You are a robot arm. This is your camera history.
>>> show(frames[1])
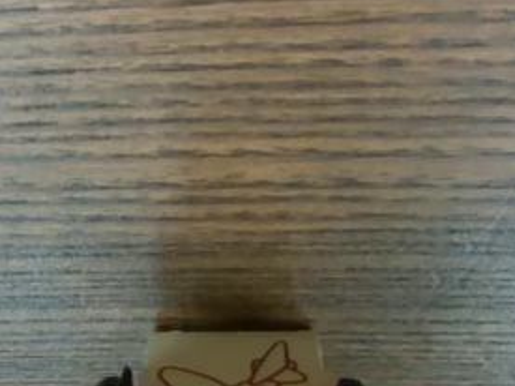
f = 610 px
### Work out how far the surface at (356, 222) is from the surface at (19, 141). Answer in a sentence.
The distance separating the surface at (356, 222) and the surface at (19, 141) is roughly 5.5 cm.

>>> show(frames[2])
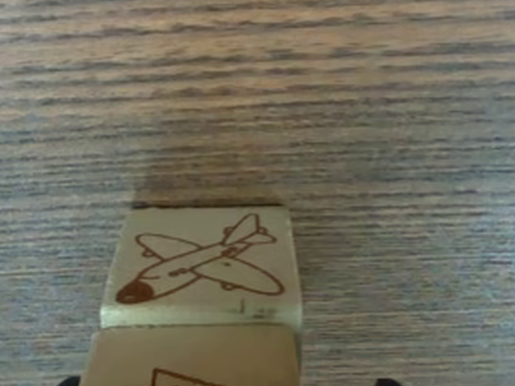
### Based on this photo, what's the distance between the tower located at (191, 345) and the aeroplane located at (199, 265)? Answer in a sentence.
The straight-line distance between the tower located at (191, 345) and the aeroplane located at (199, 265) is 1.6 cm.

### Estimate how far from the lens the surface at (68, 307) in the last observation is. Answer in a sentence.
The photo places the surface at (68, 307) in the last observation at a depth of 12.6 cm.

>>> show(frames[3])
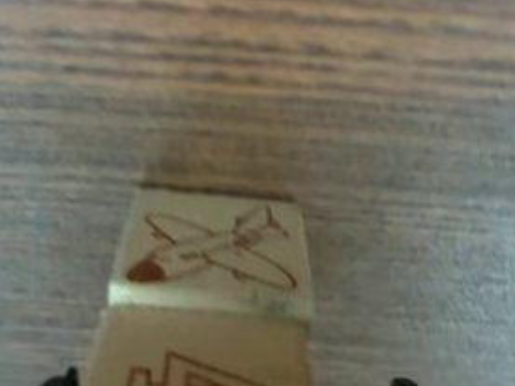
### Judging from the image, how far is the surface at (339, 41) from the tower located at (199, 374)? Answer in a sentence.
Taking depth into account, the surface at (339, 41) and the tower located at (199, 374) are 5.7 cm apart.

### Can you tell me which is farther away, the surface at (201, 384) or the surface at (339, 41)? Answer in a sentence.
Measured from the camera, the farther of the surface at (201, 384) and the surface at (339, 41) is the surface at (339, 41).

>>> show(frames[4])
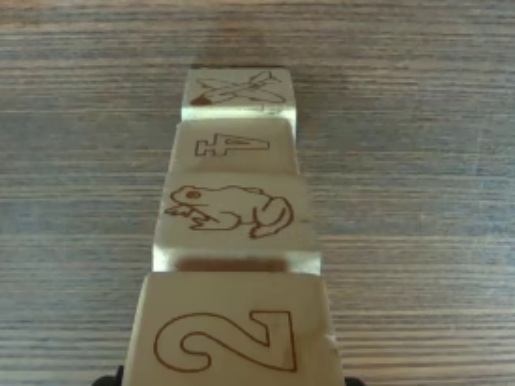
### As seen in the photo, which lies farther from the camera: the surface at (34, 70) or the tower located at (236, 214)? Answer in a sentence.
From the camera's viewpoint, the farther of the surface at (34, 70) and the tower located at (236, 214) is the surface at (34, 70).

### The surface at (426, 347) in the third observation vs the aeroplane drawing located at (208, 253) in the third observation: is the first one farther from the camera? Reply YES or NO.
YES.

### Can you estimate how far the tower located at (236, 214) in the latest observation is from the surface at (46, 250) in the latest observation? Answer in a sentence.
In the real scene, the surface at (46, 250) in the latest observation and the tower located at (236, 214) in the latest observation are separated by 12.9 cm, point to point.

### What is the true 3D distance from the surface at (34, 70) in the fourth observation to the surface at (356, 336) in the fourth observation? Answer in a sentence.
In the real scene, the surface at (34, 70) in the fourth observation and the surface at (356, 336) in the fourth observation are separated by 15.6 cm, point to point.

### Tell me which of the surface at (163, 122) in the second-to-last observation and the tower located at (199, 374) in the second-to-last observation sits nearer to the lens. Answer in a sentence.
Between the surface at (163, 122) in the second-to-last observation and the tower located at (199, 374) in the second-to-last observation, the one closer to the camera is the tower located at (199, 374) in the second-to-last observation.

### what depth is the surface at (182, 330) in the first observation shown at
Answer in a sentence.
Relative to the camera, the surface at (182, 330) in the first observation shown sits at a depth of 11.0 cm.

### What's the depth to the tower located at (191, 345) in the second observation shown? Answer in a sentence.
The tower located at (191, 345) in the second observation shown is at a depth of 8.5 cm.

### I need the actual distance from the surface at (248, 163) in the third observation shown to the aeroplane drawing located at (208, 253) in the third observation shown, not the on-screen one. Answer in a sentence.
In the real scene, the surface at (248, 163) in the third observation shown and the aeroplane drawing located at (208, 253) in the third observation shown are separated by 2.2 cm, point to point.

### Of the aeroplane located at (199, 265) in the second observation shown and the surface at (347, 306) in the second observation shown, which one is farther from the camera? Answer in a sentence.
Seen from the camera, of the surface at (347, 306) in the second observation shown and the aeroplane located at (199, 265) in the second observation shown the further one is the surface at (347, 306) in the second observation shown.

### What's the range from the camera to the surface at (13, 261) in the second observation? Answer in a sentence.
The surface at (13, 261) in the second observation appears at a camera distance of 12.0 cm.

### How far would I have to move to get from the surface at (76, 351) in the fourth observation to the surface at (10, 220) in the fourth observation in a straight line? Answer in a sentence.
As the crow flies, the surface at (76, 351) in the fourth observation to the surface at (10, 220) in the fourth observation is 6.6 cm.

